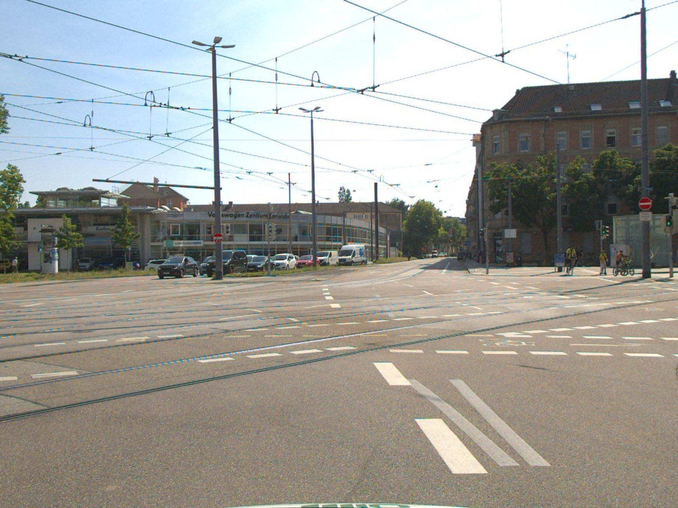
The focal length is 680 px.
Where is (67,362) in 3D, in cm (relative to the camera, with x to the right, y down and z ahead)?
(-381, 145, 951)

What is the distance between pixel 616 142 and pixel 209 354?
2933 inches

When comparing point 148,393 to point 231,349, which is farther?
point 231,349

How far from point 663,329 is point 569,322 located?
179 centimetres

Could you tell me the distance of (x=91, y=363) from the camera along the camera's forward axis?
9222 mm

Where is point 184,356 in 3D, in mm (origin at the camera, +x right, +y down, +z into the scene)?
(-2207, 1406, 9753)

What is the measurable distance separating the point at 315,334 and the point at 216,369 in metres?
3.86

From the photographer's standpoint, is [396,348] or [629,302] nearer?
[396,348]

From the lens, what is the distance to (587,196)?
7138cm

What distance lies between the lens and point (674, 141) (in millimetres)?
74820

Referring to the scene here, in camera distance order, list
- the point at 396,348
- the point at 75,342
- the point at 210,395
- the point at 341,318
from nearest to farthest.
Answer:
1. the point at 210,395
2. the point at 396,348
3. the point at 75,342
4. the point at 341,318

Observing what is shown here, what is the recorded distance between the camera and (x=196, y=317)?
16294 millimetres

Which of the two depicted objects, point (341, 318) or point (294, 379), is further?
point (341, 318)

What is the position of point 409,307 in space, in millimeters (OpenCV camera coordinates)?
(1886, 1364, 18346)

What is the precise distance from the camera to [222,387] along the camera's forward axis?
7472 mm

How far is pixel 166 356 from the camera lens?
9.81 m

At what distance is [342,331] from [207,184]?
29848 mm

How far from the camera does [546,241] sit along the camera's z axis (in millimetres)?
76899

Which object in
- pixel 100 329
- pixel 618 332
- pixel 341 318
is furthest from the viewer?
pixel 341 318

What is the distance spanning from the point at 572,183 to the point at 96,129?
64.4 metres

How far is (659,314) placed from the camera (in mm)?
15572

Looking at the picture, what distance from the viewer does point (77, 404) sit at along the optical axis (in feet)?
22.1

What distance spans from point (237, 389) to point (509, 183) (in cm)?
6548
